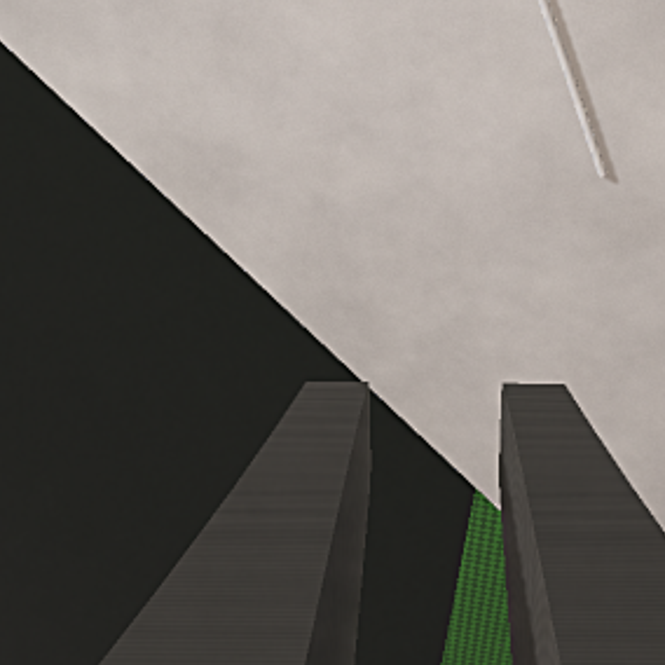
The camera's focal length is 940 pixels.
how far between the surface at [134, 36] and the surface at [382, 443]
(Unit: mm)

approximately 583mm

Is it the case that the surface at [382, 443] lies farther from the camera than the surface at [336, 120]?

yep

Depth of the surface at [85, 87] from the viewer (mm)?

approximately 439mm

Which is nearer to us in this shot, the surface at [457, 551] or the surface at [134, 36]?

the surface at [134, 36]

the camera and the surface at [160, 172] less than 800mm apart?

yep

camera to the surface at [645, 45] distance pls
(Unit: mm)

approximately 350mm

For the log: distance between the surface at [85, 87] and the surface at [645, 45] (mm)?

approximately 253mm

